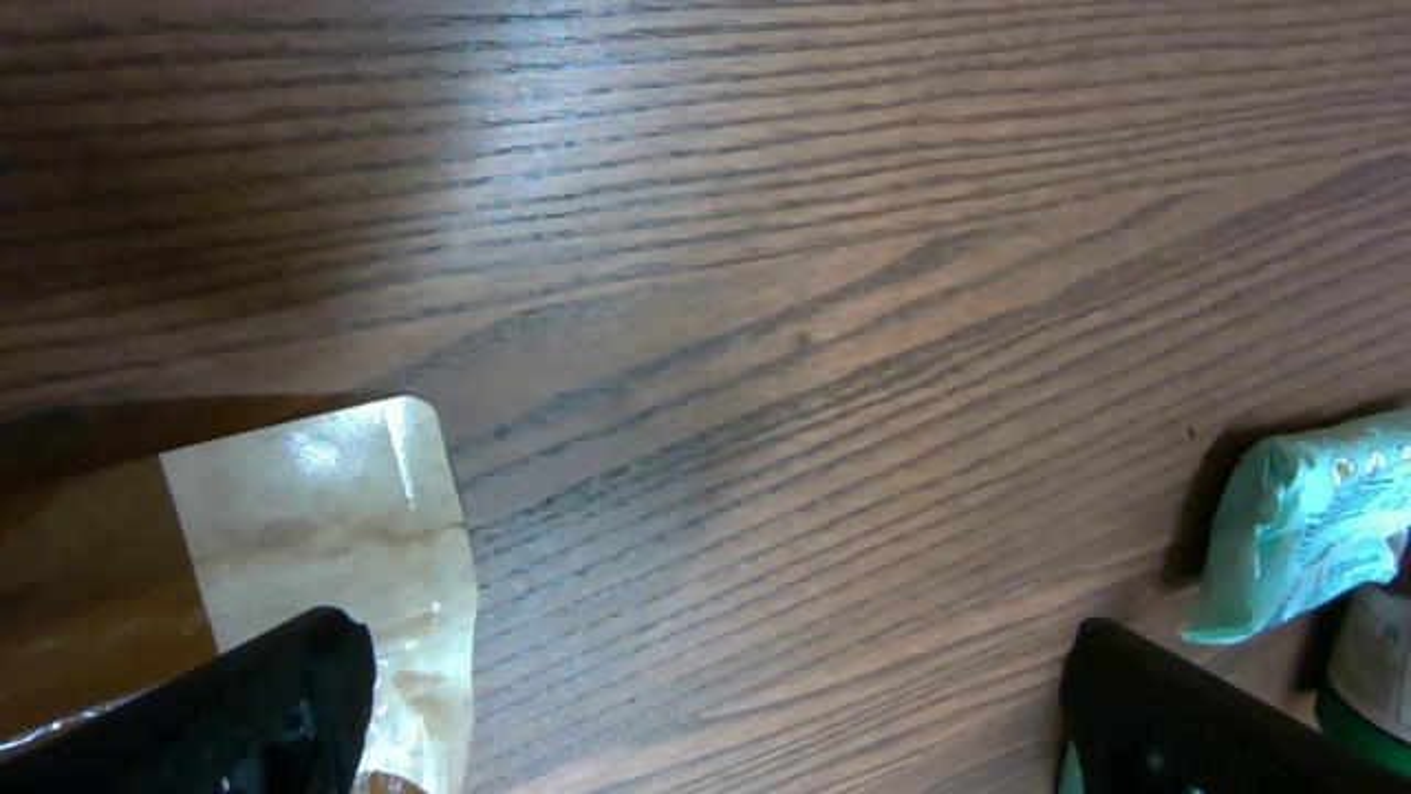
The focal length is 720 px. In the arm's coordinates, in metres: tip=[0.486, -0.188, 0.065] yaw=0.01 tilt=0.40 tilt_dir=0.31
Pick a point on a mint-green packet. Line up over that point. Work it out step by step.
Mint-green packet: at (1315, 503)
Going straight down, the gripper lands at: (584, 454)
Gap right in the picture ≈ 0.227 m
Gap up in the picture ≈ -0.042 m
Picture right, in the arm's axes = (cos(yaw), sin(yaw)) = (cos(0.01), sin(0.01)) = (1.000, 0.010)
Picture up, in the arm's axes = (-sin(yaw), cos(yaw)) = (-0.010, 1.000)
Move = gap right × picture right + gap up × picture up = 0.227 × (1.000, 0.010) + (-0.042) × (-0.010, 1.000) = (0.227, -0.040) m
Target = tip + move = (0.486, -0.188) + (0.227, -0.040) = (0.713, -0.228) m
Distance to move = √(0.227² + (-0.040)²) = 0.230 m
Already lined up (within 0.02 m)? 0.230 ≥ 0.02, so no
